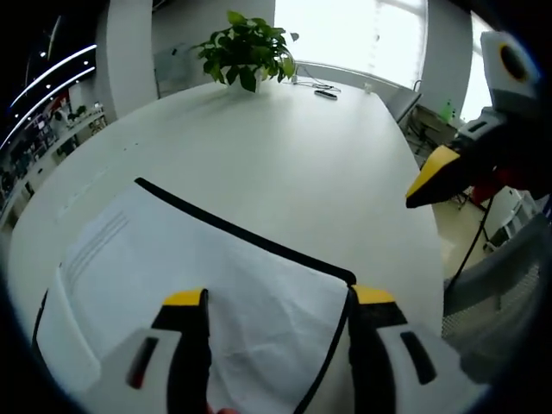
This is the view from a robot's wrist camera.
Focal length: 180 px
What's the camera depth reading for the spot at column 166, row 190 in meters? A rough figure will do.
0.21 meters
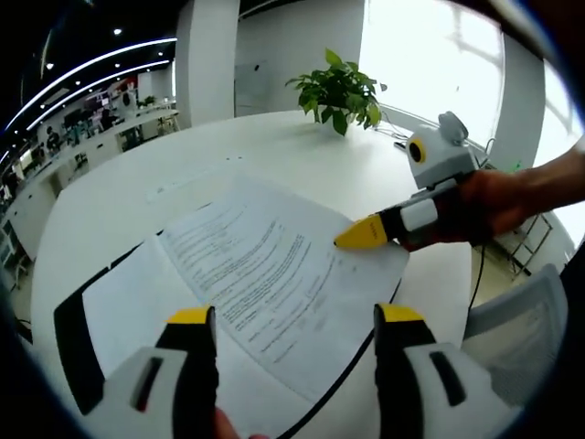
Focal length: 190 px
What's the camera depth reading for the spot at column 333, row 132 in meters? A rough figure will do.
0.72 meters
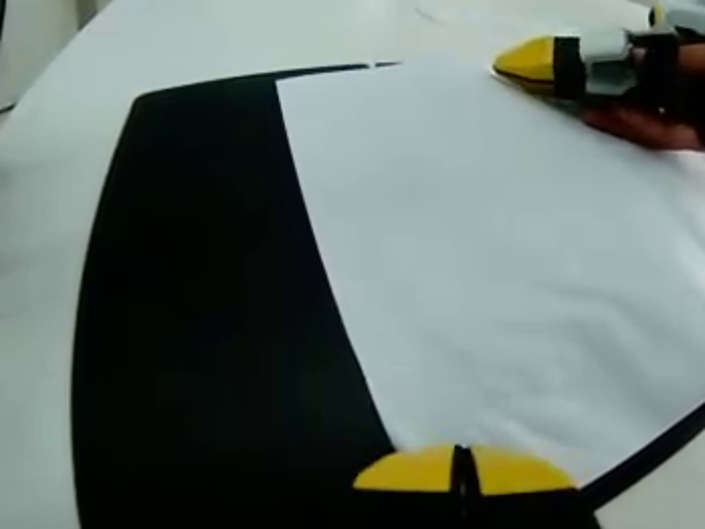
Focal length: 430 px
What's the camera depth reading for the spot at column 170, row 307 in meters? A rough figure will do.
0.16 meters
